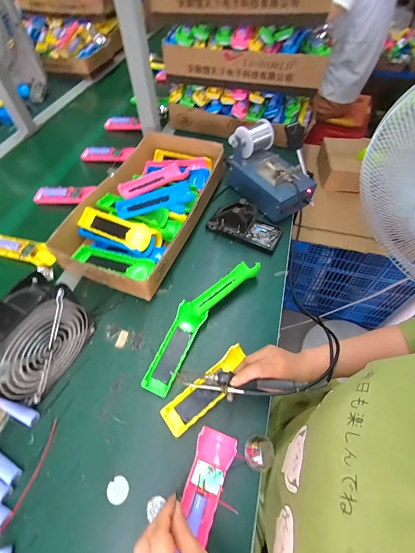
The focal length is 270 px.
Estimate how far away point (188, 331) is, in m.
0.452
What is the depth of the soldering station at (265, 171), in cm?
63.0
